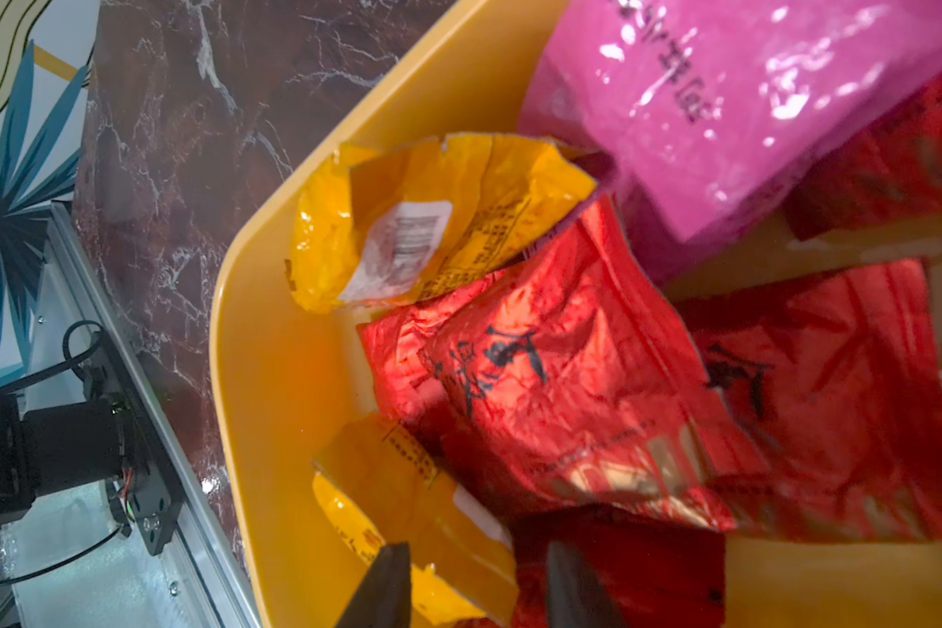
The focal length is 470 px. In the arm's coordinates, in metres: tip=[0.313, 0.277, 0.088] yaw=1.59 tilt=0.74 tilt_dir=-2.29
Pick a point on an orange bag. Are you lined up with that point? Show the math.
Orange bag: at (419, 504)
Spot straight below the gripper: (541, 515)
Offset right in the picture ~ -0.023 m
Offset up in the picture ~ 0.004 m
Picture right, in the arm's axes = (cos(yaw), sin(yaw)) = (cos(1.59), sin(1.59)) = (-0.019, 1.000)
Picture up, in the arm's axes = (-sin(yaw), cos(yaw)) = (-1.000, -0.019)
Move = offset right * picture right + offset up * picture up = -0.023 * (-0.019, 1.000) + 0.004 * (-1.000, -0.019) = (-0.004, -0.023) m
Goal = tip + move = (0.313, 0.277) + (-0.004, -0.023) = (0.309, 0.254) m
Length of the move = sqrt((-0.004)**2 + (-0.023)**2) = 0.023 m
Lined up (within 0.02 m)? 0.023 >= 0.02, so no
